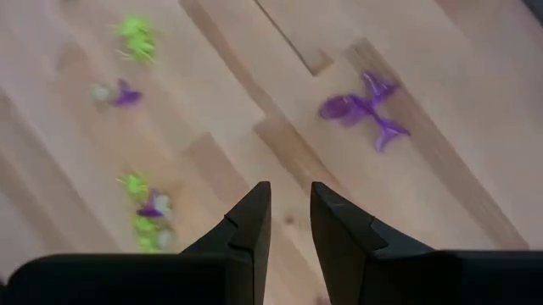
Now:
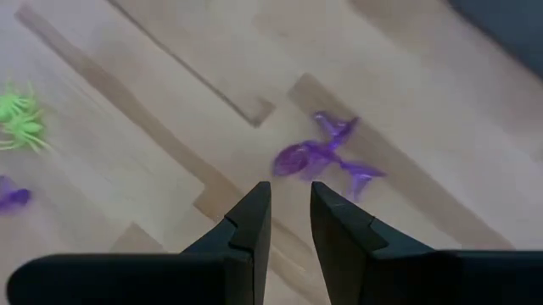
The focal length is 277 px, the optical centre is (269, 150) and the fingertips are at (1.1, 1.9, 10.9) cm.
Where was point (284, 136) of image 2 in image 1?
[334, 87]
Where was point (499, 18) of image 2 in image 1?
out of view
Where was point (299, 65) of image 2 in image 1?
[360, 30]
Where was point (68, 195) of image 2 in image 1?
[164, 101]
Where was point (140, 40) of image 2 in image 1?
out of view
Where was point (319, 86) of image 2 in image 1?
[372, 50]
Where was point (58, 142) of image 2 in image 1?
[162, 61]
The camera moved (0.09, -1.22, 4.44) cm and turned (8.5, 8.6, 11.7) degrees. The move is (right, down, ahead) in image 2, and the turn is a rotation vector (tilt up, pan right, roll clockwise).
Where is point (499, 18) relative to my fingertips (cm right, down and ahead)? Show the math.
Match in image 1: out of view, so can't triangulate
Depth ≈ 14.6 cm
Right of the camera ≈ 12.3 cm
Down from the camera ≈ -7.1 cm
Offset = (right, down, depth) − fingertips = (12.3, -7.1, 14.6) − (1.1, 1.9, 10.9) = (11.2, -9.0, 3.7) cm
Is that point where the fingertips would close? no
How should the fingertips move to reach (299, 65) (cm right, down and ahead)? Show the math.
Match in image 1: (360, 30)
Lens distortion: small
Without the rotation = (360, 30) rotated by (-8.5, -8.6, -11.7) degrees = (293, 68)
Disparity in x = 293 − 299 = -6 px, too small to triangulate
Depth ≈ 15.6 cm
Right of the camera = (x − centre x) × depth ÷ focal length = (299 − 269) × 15.6 ÷ 277 = 1.7 cm
Down from the camera = (y − centre y) × depth ÷ focal length = (65 − 150) × 15.6 ÷ 277 = -4.8 cm
Offset = (right, down, depth) − fingertips = (1.7, -4.8, 15.6) − (1.1, 1.9, 10.9) = (0.6, -6.7, 4.7) cm
Is that point where the fingertips would close? no
